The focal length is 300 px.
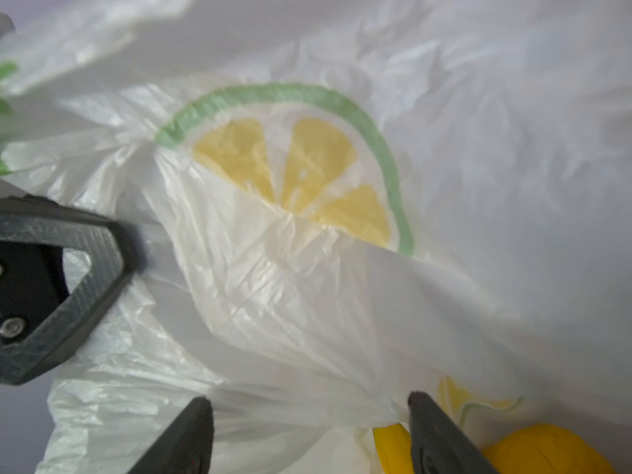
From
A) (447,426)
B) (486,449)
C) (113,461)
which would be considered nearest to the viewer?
(447,426)

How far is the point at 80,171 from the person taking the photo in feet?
0.290

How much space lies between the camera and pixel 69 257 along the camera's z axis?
0.097 m

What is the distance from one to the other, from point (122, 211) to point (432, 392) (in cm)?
14.8

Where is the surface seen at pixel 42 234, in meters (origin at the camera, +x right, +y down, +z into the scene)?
(-0.088, -0.001, 0.092)

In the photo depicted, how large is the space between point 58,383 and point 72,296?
39 millimetres

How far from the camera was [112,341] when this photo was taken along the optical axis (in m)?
0.102

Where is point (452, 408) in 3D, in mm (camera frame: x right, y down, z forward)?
(67, 79, 147)

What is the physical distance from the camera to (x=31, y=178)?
0.293ft

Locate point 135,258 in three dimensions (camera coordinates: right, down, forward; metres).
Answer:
(-0.056, 0.006, 0.091)

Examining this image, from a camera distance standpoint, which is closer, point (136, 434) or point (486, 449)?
point (136, 434)

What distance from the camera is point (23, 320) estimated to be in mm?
108

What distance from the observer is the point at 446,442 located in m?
0.071

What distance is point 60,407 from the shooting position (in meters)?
0.105

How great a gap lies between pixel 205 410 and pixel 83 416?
55 mm

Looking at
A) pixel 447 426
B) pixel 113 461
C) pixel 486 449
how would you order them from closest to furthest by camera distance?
pixel 447 426 < pixel 113 461 < pixel 486 449

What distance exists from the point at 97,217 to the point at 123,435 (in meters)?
0.072

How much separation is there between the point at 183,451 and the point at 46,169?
8.7 cm

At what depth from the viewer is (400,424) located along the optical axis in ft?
0.456

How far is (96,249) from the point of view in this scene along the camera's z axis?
0.088 m

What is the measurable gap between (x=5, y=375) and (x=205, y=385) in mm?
81

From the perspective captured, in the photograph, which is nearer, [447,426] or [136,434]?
[447,426]
